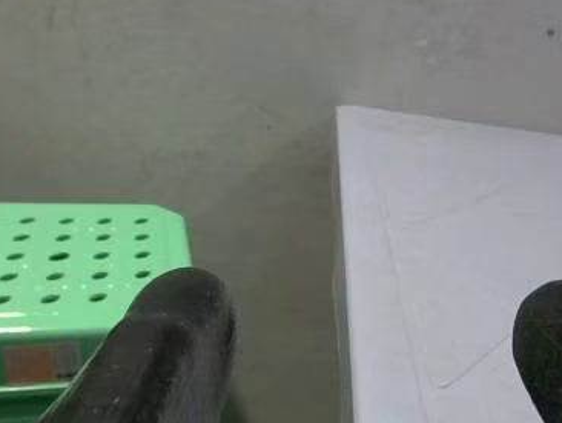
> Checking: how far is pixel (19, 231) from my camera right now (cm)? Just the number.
66.7
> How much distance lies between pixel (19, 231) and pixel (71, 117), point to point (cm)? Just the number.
20.5
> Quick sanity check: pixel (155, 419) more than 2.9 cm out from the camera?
Yes.
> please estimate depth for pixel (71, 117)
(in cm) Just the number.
81.8
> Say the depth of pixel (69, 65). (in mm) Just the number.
792
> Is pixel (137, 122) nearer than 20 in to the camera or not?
No.
